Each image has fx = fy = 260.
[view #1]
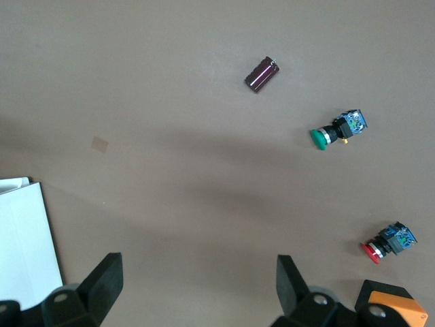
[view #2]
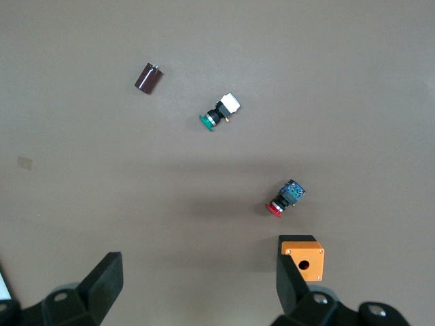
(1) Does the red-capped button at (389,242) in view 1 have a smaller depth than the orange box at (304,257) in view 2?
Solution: Yes.
